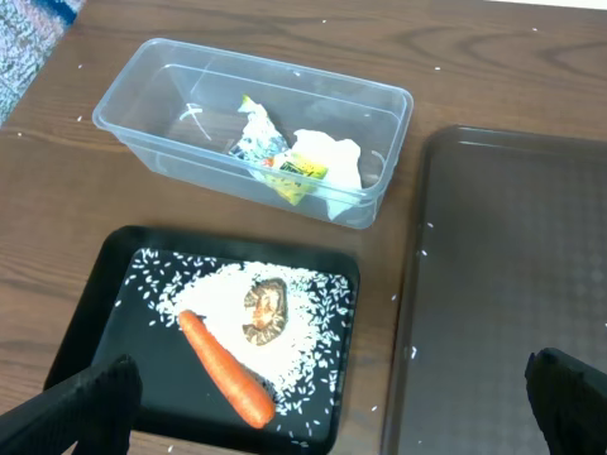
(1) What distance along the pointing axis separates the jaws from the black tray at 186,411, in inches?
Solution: approx. 7.8 inches
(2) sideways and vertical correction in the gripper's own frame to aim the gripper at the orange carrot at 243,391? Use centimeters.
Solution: left: 8.1 centimeters, down: 22.0 centimeters
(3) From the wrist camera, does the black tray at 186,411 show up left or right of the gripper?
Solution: left
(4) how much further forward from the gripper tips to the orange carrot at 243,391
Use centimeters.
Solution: approx. 19.3 centimeters
